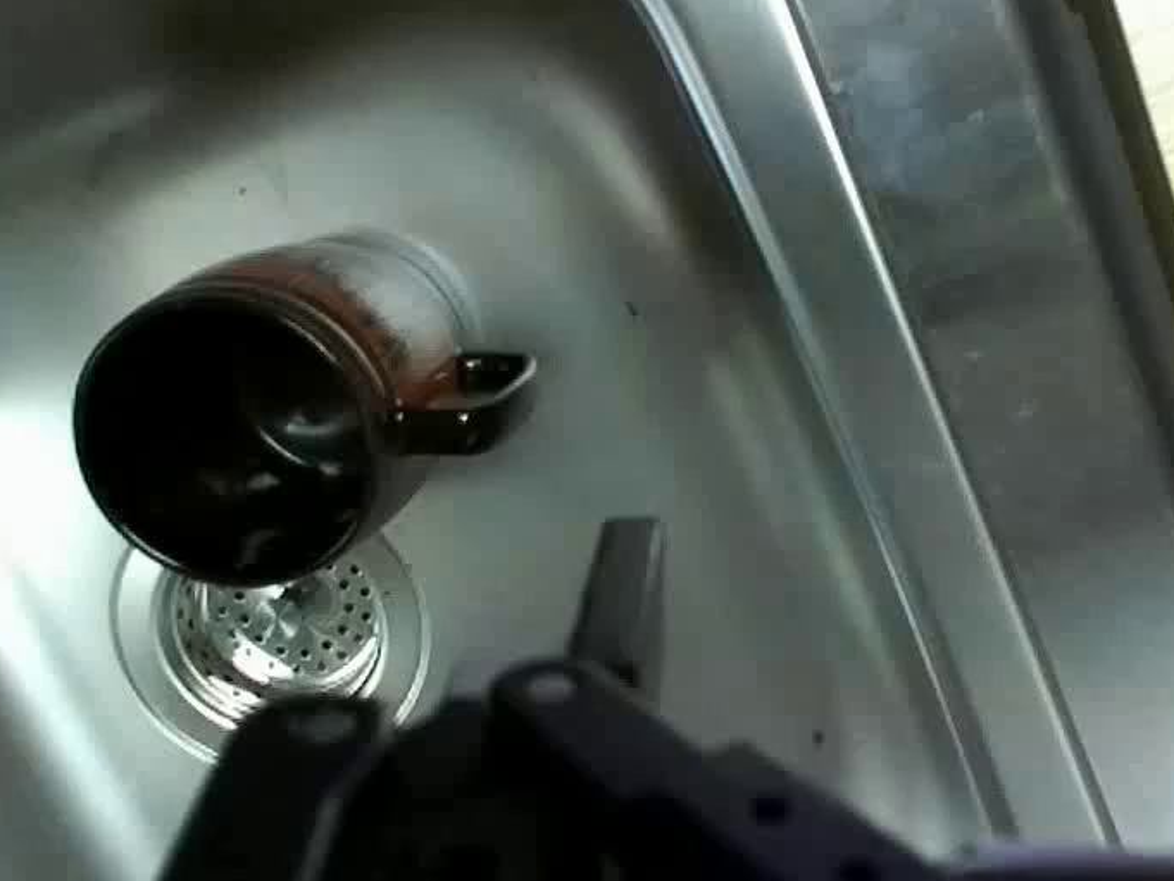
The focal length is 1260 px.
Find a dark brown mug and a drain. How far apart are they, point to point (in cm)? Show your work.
Dark brown mug: at (281, 390), depth ~ 45.0 cm
Drain: at (226, 649), depth ~ 48.1 cm
Offset in the image plane ~ 10.2 cm
Depth offset = 48.1 - 45.0 = 3.1 cm
Total distance = sqrt(offset in the image plane**2 + depth offset**2) = sqrt(10.2**2 + 3.1**2) = 10.7 cm
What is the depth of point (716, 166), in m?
0.31
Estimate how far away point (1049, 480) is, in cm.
35.4
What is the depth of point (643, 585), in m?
0.14
